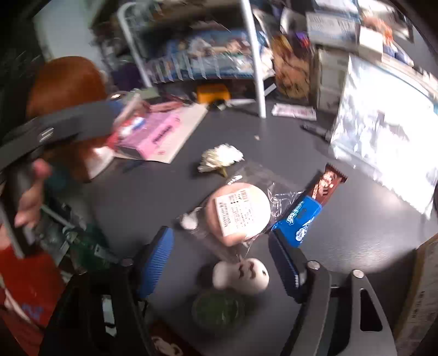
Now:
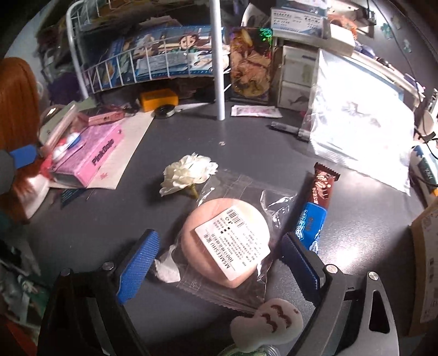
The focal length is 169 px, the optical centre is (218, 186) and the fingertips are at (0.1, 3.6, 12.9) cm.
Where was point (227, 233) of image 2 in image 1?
[235, 204]
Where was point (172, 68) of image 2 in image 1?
[220, 69]
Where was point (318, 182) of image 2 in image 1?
[322, 180]
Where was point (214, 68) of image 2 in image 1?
[254, 73]
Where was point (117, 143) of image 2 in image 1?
[174, 128]
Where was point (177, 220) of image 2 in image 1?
[208, 191]
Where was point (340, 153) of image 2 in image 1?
[360, 160]
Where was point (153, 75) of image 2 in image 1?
[206, 74]
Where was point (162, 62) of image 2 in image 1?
[213, 64]
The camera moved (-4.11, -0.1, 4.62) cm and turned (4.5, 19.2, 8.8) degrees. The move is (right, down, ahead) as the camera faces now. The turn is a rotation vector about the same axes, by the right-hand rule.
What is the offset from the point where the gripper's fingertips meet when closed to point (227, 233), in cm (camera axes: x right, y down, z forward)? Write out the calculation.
Match in image 1: (235, 204)
Lens distortion: small
Without the rotation = (235, 204) rotated by (-4.5, -19.2, -8.8) degrees = (181, 220)
Parallax in x = 181 - 227 = -46 px
Pixels from centre = 181 - 218 = -37 px
Depth = (focal length * move right - pixels from centre * move ahead) / parallax = (169 * (-4.11) - (-37) * 4.62) / (-46) = (-694.59 - (-170.94)) / (-46) = -523.65 / (-46) = 11.4 cm
Right of the camera = (x - centre x) * depth / focal length = (227 - 218) * 11.4 / 169 = 0.6 cm
Down from the camera = (y - centre y) * depth / focal length = (233 - 186) * 11.4 / 169 = 3.2 cm
From the fingertips = (right, down, depth) - fingertips = (0.6, 3.2, 11.4) - (0.1, 3.6, 12.9) = (0.5, -0.4, -1.5) cm
Between the fingers? yes
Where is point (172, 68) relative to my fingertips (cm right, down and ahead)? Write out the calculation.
Match in image 1: (220, 69)
Lens distortion: too large to triangulate
Estimated depth: about 21.2 cm
Right of the camera: about -7.4 cm
Down from the camera: about -18.8 cm
From the fingertips = (right, down, depth) - fingertips = (-7.4, -18.8, 21.2) - (0.1, 3.6, 12.9) = (-7.5, -22.4, 8.3) cm
Between the fingers? no
